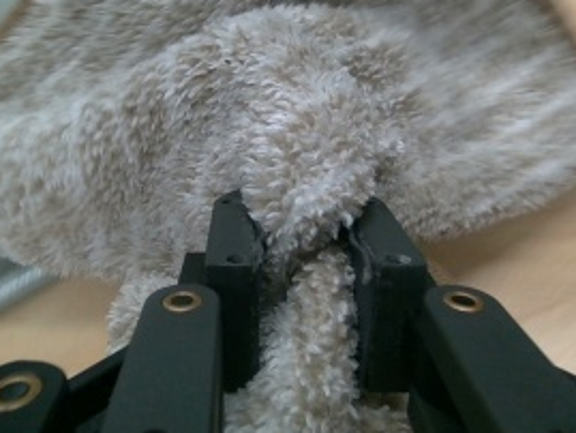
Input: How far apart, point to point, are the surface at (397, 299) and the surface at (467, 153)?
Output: 6.0 cm
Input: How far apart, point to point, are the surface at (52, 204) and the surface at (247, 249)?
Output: 7.2 cm
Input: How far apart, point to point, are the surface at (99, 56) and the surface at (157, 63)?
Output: 3.1 cm
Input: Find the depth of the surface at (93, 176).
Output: 11.6 cm
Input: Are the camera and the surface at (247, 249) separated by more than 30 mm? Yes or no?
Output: Yes
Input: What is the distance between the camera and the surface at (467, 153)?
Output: 12.0 cm
